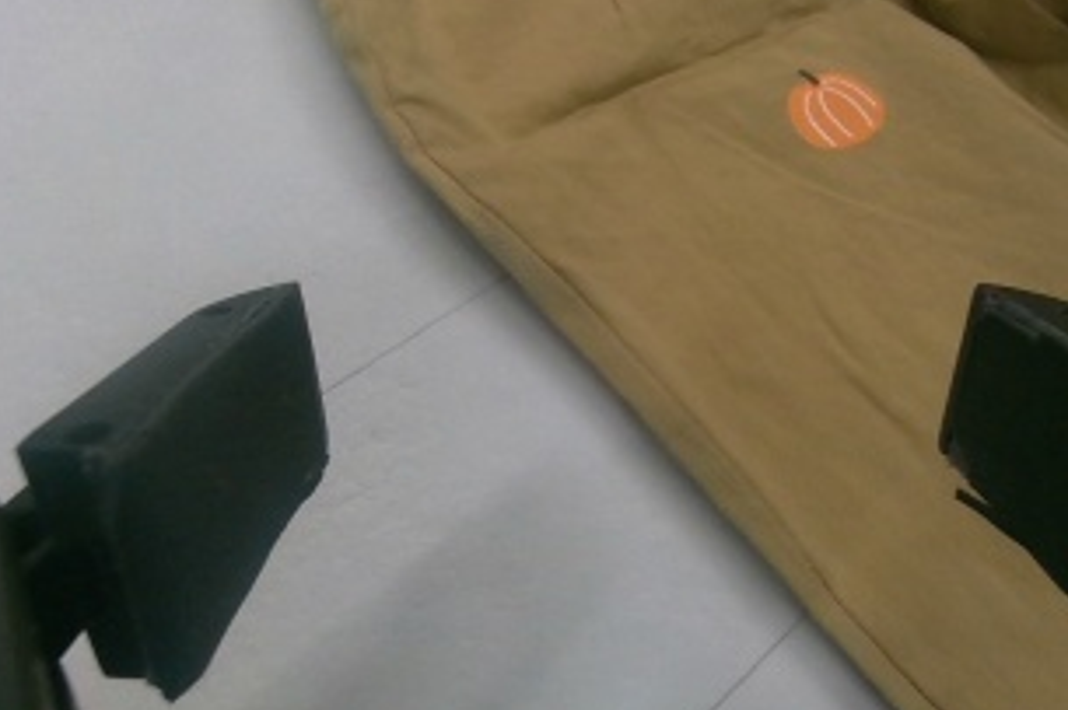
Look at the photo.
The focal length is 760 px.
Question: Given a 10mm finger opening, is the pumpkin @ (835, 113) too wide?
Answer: yes

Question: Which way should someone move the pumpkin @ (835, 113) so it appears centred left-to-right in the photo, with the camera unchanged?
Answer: left

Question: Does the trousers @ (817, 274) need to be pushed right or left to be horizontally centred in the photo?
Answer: left

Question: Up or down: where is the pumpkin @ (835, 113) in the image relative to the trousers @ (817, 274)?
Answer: up

